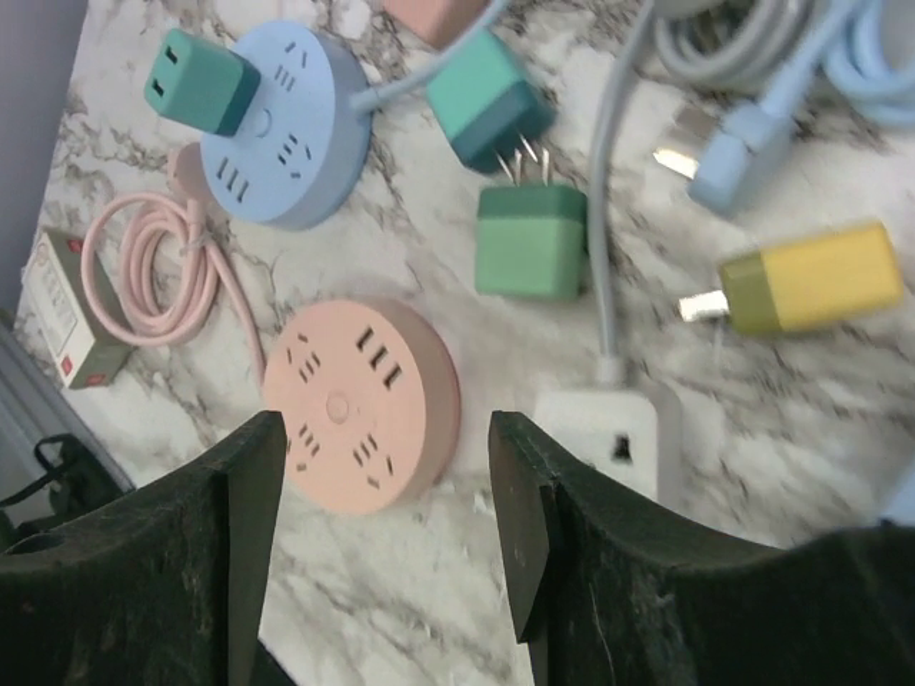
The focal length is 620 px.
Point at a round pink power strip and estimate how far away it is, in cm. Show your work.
Location: (359, 375)
Edge pixels: (336, 301), (394, 503)
Size in pixels = sqrt((394 - 336)^2 + (503 - 301)^2) = 210 px
Real size: about 10.1 cm
Distance from the camera = focal length * real size / size in pixels = 620 * 10.1 / 210 = 29.8 cm
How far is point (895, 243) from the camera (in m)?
0.20
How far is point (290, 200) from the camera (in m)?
0.32
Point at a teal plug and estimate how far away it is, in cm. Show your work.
Location: (203, 82)
Edge pixels: (186, 123), (217, 46)
Size in pixels = sqrt((217 - 186)^2 + (123 - 46)^2) = 83 px
Real size: about 4.1 cm
Distance from the camera = focal length * real size / size in pixels = 620 * 4.1 / 83 = 30.6 cm
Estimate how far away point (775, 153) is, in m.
0.21
